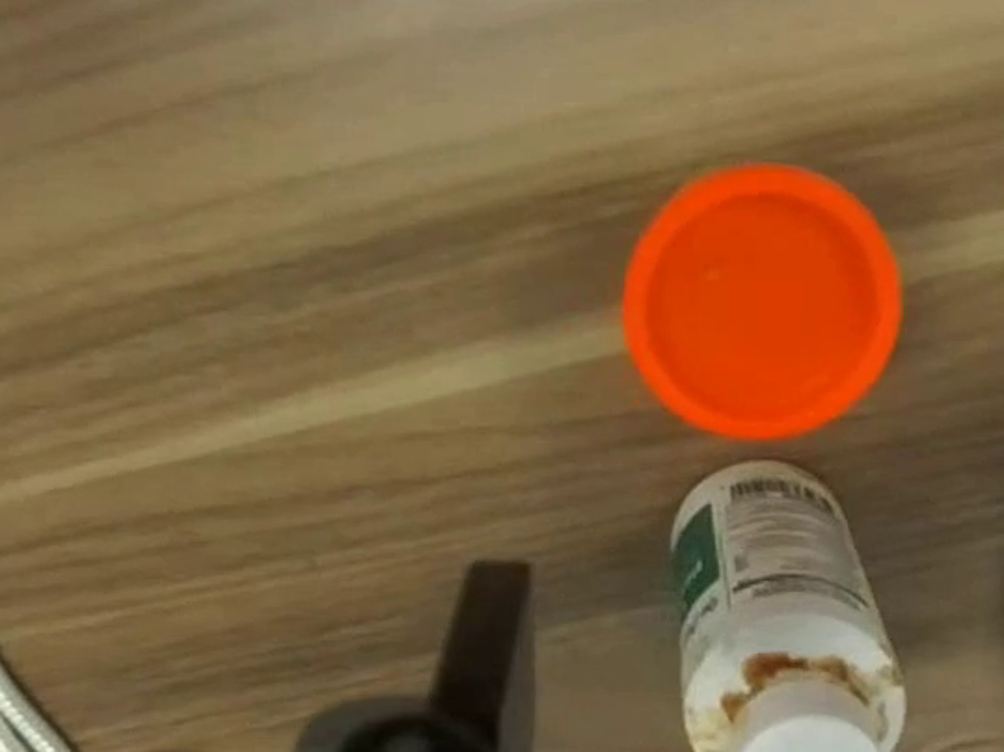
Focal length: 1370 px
- the cap at column 759, row 287 width (real) (meters): 0.050
- spatial distance the cap at column 759, row 287 to the white bottle at column 792, row 682 (meters): 0.072
